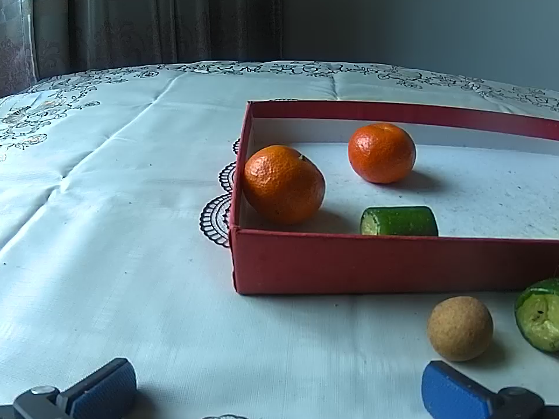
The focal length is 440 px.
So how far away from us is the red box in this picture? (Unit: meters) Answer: 0.301
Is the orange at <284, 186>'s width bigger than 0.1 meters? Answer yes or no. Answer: No
